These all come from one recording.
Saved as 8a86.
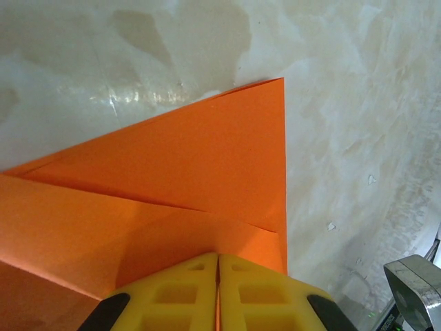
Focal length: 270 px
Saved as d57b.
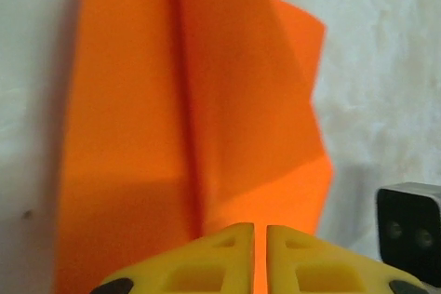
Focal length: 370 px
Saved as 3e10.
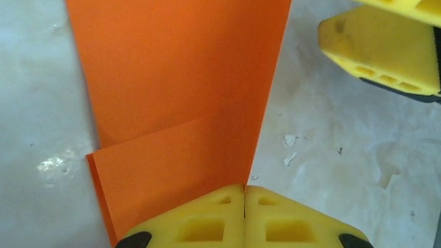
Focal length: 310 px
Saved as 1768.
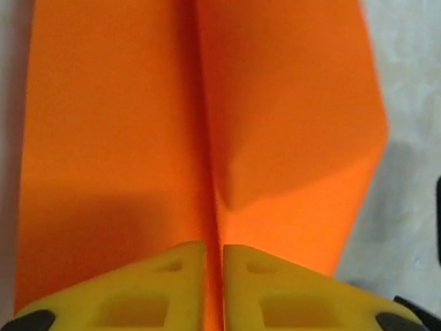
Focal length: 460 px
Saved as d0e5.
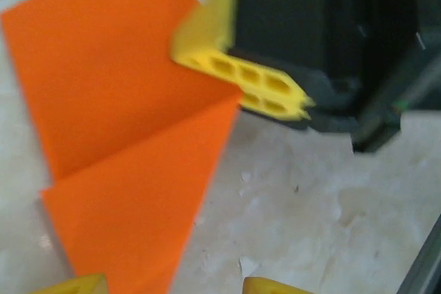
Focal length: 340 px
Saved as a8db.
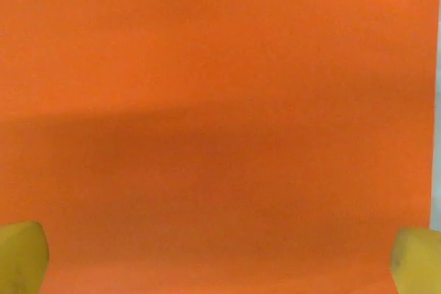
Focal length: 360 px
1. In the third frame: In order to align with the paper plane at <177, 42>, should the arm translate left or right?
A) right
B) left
B) left
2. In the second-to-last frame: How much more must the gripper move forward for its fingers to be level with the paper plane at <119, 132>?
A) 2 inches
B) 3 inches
B) 3 inches
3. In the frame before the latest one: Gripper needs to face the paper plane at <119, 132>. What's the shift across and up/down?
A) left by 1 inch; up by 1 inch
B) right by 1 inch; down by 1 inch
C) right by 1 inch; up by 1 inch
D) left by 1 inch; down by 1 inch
A) left by 1 inch; up by 1 inch
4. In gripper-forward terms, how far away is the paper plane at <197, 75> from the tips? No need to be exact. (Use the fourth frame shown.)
1 inch
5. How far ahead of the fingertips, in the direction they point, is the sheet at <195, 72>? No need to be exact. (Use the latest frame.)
2 inches
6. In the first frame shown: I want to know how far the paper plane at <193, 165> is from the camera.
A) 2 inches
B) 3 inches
B) 3 inches
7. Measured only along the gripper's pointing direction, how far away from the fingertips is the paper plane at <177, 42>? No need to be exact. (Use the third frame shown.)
2 inches
